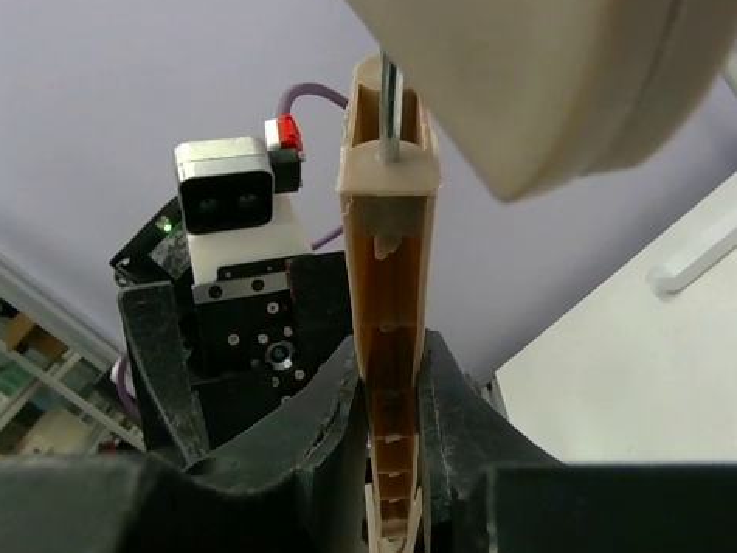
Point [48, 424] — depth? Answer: 251.8 centimetres
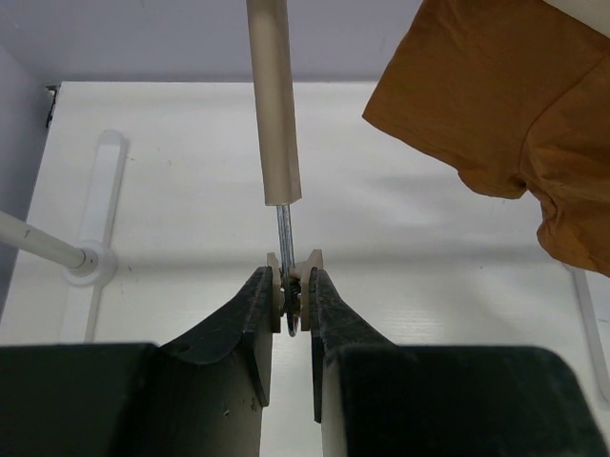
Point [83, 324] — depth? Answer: 43.2 centimetres
